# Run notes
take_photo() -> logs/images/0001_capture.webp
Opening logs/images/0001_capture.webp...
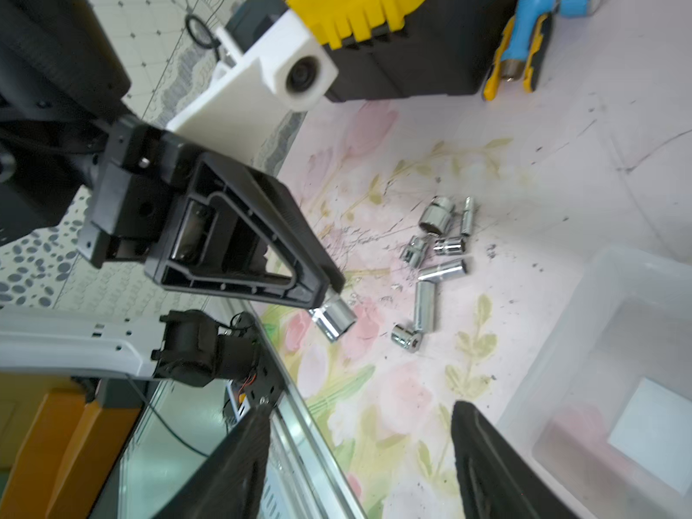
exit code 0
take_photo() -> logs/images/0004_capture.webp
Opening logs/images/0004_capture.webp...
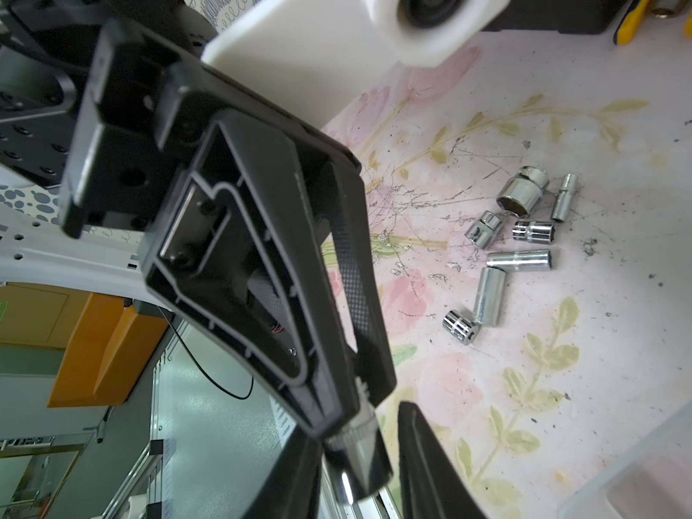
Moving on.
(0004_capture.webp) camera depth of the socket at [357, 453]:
2.9 inches
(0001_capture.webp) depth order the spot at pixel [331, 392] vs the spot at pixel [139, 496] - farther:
the spot at pixel [139, 496]
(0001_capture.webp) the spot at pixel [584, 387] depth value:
7.8 inches
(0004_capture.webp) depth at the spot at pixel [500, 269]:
9.8 inches
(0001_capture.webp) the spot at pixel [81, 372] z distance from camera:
14.1 inches
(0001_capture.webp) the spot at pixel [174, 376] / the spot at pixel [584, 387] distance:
17.6 inches
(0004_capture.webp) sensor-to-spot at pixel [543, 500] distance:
7.8 inches
